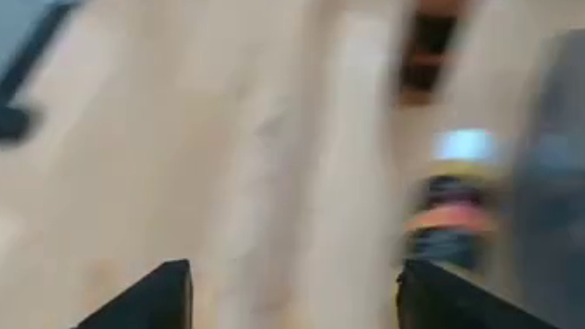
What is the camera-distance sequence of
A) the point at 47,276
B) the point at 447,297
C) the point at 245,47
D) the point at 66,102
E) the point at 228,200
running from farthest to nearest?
the point at 245,47, the point at 66,102, the point at 228,200, the point at 47,276, the point at 447,297

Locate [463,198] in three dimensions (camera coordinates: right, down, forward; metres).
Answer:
(0.075, 0.016, 0.256)

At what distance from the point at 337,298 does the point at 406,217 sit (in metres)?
0.059

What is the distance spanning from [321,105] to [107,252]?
15.0cm

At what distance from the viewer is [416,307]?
97mm

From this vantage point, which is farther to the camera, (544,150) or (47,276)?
(544,150)

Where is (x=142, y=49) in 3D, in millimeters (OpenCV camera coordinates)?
(-98, -75, 362)

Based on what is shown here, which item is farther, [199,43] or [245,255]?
[199,43]

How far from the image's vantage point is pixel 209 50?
36.4 cm

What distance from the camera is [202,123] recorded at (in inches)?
12.71

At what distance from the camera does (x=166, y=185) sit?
0.959 ft

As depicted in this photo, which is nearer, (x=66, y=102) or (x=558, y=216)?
(x=558, y=216)

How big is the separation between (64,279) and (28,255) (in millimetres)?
25

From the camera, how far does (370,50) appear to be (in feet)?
1.217

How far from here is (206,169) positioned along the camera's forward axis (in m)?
0.301

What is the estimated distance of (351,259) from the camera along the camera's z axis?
271 mm

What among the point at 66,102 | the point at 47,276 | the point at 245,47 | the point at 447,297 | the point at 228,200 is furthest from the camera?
the point at 245,47

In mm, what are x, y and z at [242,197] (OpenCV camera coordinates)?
(-27, 17, 290)

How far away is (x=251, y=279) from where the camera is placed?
0.260 meters

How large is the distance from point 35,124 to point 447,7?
9.17 inches

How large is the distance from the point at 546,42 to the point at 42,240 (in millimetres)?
330

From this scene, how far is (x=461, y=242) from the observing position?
0.242 m

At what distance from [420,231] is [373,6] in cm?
20.7
